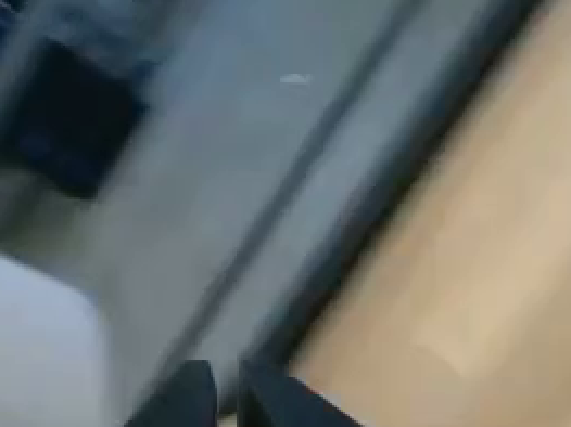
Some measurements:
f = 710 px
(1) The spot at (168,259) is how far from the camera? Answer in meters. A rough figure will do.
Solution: 2.25 meters
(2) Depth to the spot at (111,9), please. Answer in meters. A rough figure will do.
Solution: 3.30 meters
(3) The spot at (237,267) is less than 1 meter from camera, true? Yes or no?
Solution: No
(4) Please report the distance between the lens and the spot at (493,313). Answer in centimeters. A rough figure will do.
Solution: 36 centimeters
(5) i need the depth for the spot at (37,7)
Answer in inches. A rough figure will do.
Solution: 114 inches
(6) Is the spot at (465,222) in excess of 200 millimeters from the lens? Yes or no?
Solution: Yes
